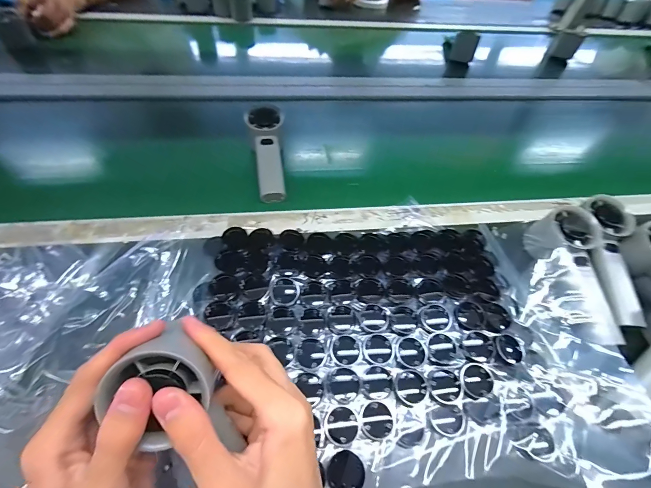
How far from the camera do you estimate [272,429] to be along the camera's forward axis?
163 mm

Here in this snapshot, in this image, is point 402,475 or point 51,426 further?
point 402,475

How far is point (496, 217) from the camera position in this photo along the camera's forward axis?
0.433 metres

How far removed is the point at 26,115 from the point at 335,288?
2.411ft

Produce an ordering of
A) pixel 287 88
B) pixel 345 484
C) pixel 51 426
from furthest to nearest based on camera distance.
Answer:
pixel 287 88
pixel 345 484
pixel 51 426

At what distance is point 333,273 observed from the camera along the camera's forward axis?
350 millimetres

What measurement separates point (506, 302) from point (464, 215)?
0.139 metres

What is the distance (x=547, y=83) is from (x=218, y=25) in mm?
952

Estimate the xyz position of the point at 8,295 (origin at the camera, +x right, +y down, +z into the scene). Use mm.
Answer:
(-305, 50, 294)

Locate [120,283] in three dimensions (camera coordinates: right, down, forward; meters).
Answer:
(-0.199, 0.038, 0.297)

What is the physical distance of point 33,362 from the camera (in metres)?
0.238

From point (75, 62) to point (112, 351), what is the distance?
975 mm

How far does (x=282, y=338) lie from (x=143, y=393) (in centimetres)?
16.1

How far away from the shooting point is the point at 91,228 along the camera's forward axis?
1.227 ft

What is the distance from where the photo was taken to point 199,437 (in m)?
0.158

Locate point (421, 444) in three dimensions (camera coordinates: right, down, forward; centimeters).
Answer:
(8.5, 17.7, 26.9)

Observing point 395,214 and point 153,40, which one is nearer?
point 395,214

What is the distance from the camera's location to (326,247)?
372 mm

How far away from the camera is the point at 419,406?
11.25 inches

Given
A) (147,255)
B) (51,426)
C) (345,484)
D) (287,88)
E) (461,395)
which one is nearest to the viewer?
(51,426)

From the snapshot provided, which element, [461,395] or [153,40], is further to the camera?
[153,40]

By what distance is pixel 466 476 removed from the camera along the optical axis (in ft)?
0.852

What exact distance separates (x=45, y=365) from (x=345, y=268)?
278 millimetres
